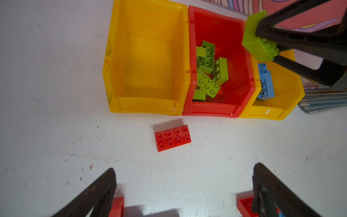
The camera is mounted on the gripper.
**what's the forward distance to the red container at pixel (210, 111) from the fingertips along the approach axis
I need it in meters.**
around 0.14 meters

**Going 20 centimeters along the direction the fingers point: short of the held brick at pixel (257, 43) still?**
no

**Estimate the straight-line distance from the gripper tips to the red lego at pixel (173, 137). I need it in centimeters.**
around 13 centimeters

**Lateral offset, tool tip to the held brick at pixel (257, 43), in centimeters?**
11 centimeters to the right

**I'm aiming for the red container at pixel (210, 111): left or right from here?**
right

